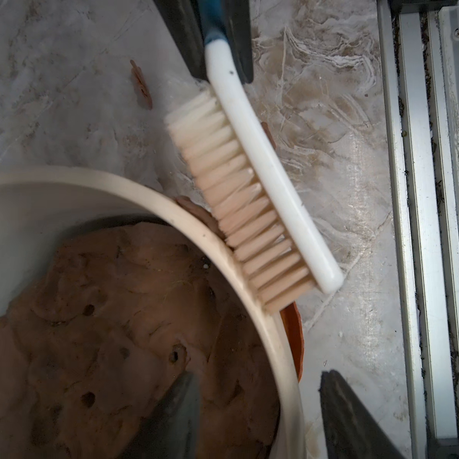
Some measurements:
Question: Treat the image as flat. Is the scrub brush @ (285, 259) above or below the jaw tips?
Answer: above

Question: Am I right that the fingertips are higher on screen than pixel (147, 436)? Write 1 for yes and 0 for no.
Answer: 1

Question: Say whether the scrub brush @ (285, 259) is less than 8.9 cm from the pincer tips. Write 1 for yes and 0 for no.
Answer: 1

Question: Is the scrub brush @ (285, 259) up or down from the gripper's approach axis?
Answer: up

